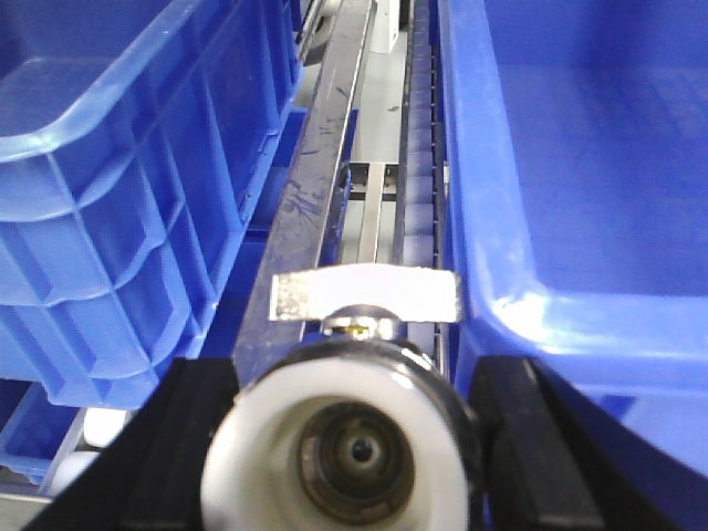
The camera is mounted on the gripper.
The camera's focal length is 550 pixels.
[INFO] measured depth of the steel rail near [315, 210] (centimeters): 36.0
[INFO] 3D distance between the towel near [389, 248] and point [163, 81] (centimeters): Not in this picture.
